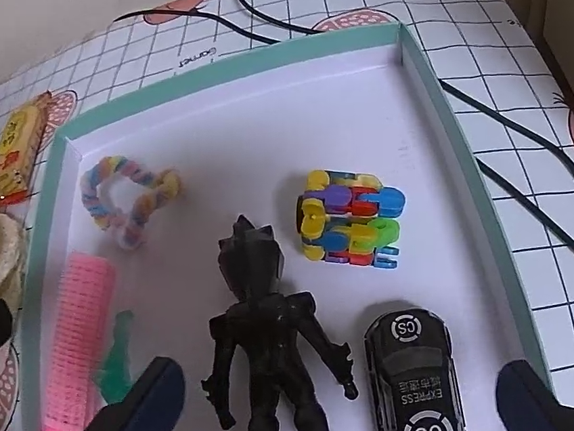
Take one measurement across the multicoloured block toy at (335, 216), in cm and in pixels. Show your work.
Actual size ≈ 4.2 cm
Endpoints: (296, 212), (398, 223)
Apparent size = √((398 − 296)² + (223 − 212)²) = 103 px
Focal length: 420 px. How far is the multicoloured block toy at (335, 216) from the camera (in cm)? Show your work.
Distance from the camera = focal length × actual size / apparent size = 420 × 4.2 / 103 = 17.1 cm
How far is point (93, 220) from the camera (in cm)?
21.9
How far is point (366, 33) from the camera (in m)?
0.217
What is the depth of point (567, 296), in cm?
17.1
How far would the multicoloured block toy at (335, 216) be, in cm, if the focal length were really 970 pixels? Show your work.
Distance from the camera = focal length × actual size / apparent size = 970 × 4.2 / 103 = 39.6 cm
